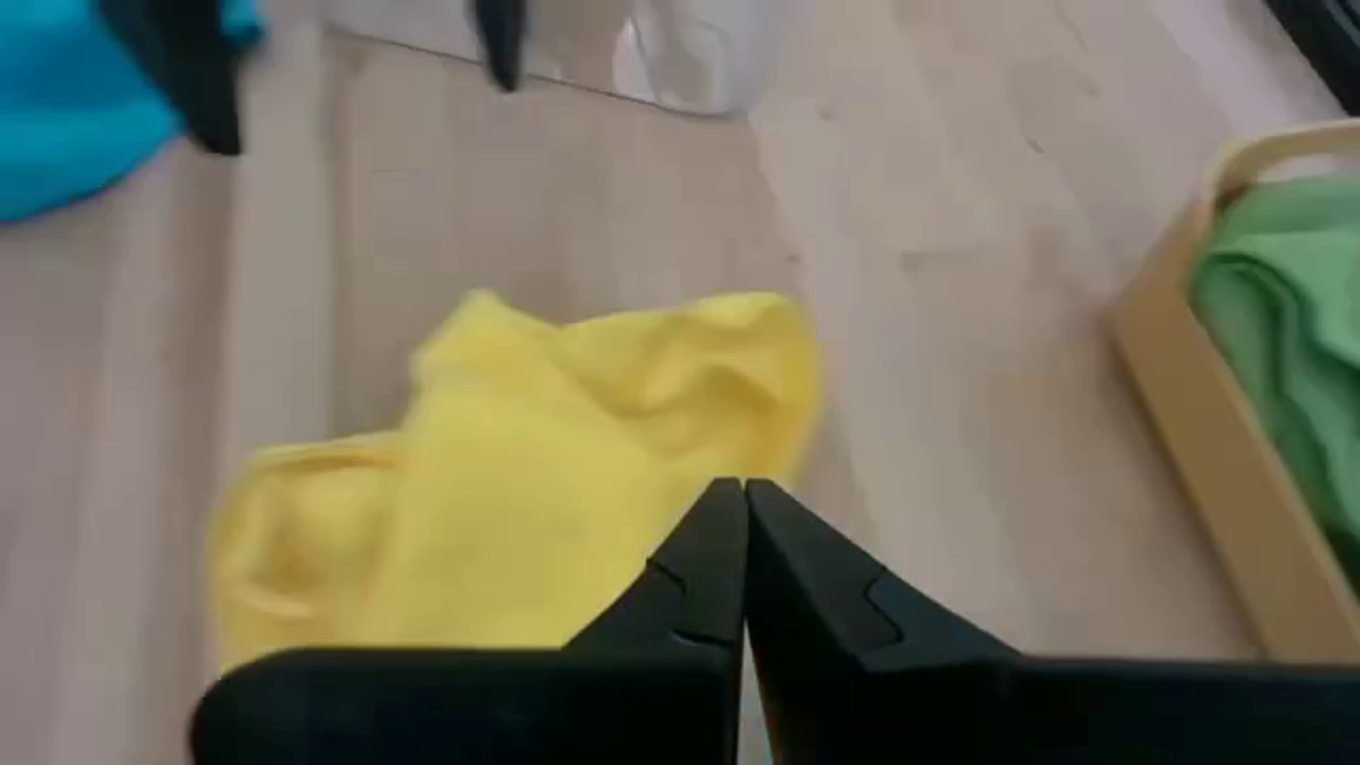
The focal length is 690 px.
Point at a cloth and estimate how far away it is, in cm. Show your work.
Location: (460, 530)
Edge pixels: (235, 488), (801, 452)
Span in pixels = √((801 − 235)² + (488 − 452)²) = 567 px
Actual span ≈ 17.5 cm
Depth = focal length × actual span ÷ span in pixels = 690 × 17.5 ÷ 567 = 21.3 cm
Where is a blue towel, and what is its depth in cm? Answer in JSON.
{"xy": [88, 115], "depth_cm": 28.6}
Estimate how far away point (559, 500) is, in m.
0.20
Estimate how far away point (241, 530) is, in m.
0.20
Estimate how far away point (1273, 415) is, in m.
0.22
